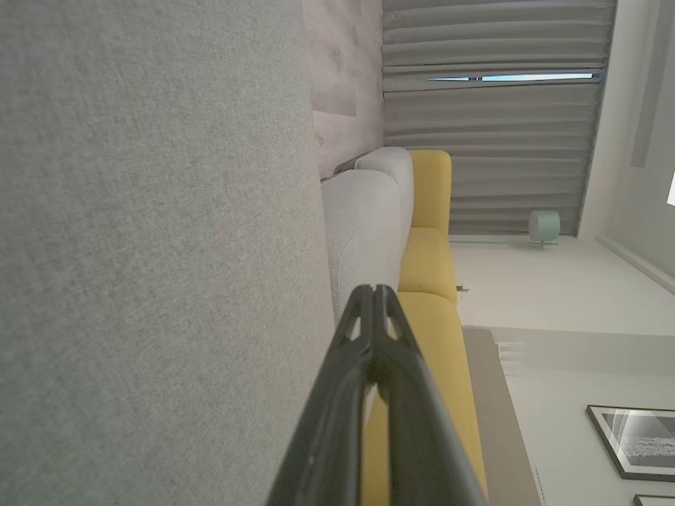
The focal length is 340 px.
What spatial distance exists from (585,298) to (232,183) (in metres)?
2.610

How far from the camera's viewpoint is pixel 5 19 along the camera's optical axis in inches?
3.65

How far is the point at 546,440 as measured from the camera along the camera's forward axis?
1.439m

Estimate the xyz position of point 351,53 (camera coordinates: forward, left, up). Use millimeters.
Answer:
(2038, -85, 1164)

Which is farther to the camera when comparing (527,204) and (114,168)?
(527,204)

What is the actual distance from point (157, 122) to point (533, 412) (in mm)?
1993

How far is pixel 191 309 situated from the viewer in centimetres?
16.4

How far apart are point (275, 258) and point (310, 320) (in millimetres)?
98

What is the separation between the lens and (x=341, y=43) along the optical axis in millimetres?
1818

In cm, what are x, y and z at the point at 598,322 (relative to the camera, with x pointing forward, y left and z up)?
(186.5, -154.2, -40.9)

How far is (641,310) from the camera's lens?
192.9 cm

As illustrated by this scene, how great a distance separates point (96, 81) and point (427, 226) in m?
2.764

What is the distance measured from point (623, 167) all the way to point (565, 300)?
1755mm

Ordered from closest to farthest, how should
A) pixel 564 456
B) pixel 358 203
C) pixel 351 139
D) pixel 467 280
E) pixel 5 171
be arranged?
pixel 5 171 → pixel 358 203 → pixel 564 456 → pixel 351 139 → pixel 467 280

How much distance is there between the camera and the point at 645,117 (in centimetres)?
262.2

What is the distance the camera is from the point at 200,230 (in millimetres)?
170

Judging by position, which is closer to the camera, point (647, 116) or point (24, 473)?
point (24, 473)

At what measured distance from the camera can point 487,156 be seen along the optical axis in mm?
3296

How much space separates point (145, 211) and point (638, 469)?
191.5cm

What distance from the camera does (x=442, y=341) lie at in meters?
1.334

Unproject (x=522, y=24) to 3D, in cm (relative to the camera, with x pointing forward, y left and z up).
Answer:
(286.9, -159.9, 199.4)

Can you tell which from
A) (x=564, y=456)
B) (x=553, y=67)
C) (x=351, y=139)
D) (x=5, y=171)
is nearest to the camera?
(x=5, y=171)

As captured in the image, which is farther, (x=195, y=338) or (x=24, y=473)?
(x=195, y=338)
